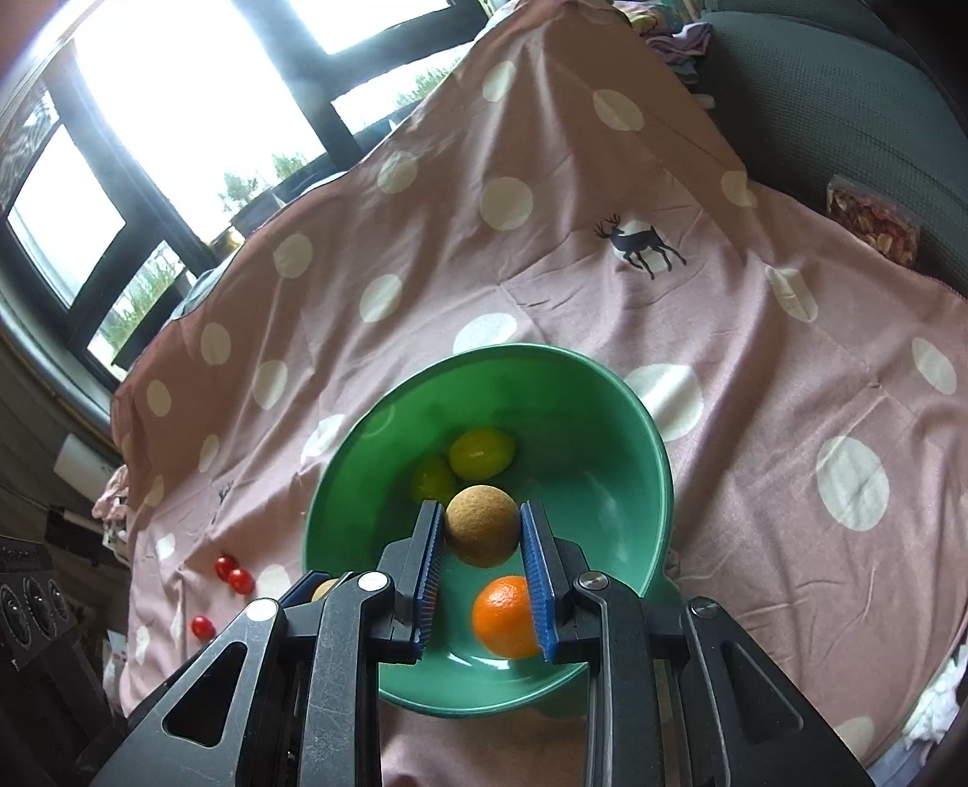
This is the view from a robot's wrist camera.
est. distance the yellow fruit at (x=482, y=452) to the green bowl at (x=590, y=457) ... 7.1 centimetres
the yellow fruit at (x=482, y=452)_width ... 4.7 centimetres
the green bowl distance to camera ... 22.5 centimetres
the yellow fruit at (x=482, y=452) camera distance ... 24.9 centimetres
